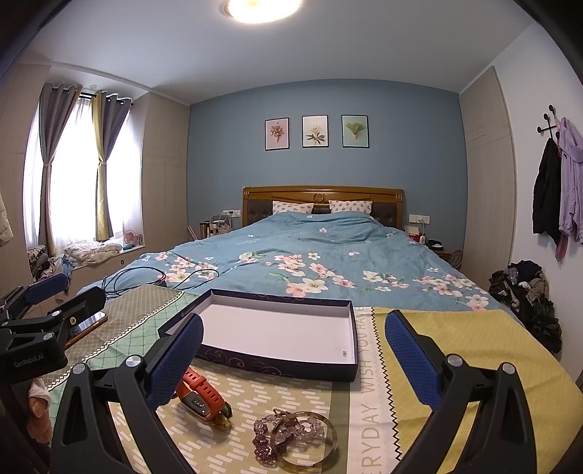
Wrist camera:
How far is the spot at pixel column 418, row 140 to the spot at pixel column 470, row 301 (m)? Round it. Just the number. 2.13
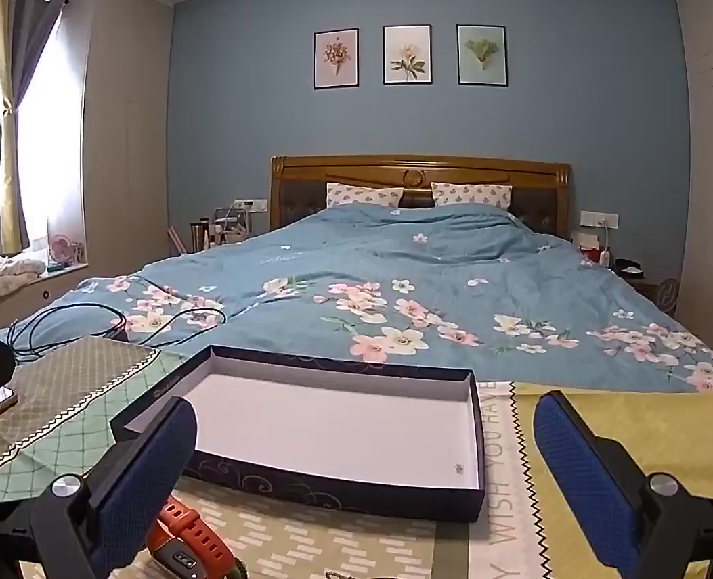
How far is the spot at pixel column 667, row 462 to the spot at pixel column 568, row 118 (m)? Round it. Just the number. 2.32
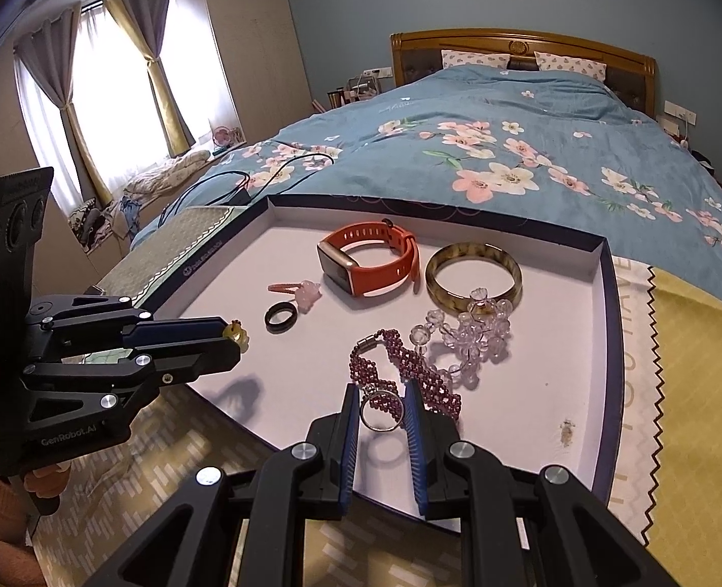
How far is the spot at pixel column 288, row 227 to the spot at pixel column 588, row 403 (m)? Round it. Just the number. 0.28
